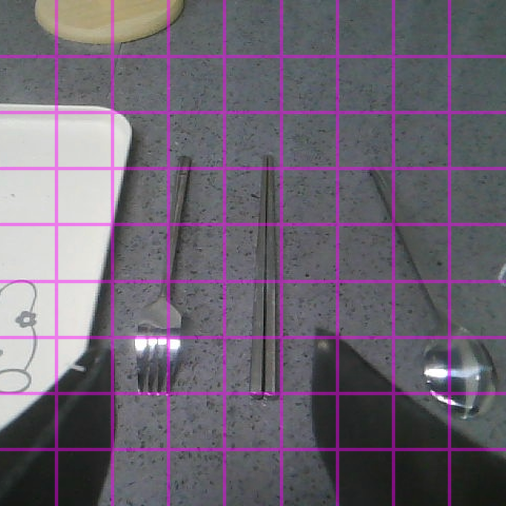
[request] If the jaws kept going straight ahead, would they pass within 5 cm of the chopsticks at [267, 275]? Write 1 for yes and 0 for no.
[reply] 0
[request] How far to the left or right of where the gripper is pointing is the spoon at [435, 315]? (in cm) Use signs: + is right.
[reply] +12.7
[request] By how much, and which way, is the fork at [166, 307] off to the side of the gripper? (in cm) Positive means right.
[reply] -2.7
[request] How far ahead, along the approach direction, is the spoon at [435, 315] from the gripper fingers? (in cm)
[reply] 16.8
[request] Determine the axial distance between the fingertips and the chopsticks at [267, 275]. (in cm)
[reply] 19.2
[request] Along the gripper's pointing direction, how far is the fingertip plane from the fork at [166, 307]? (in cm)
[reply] 16.7
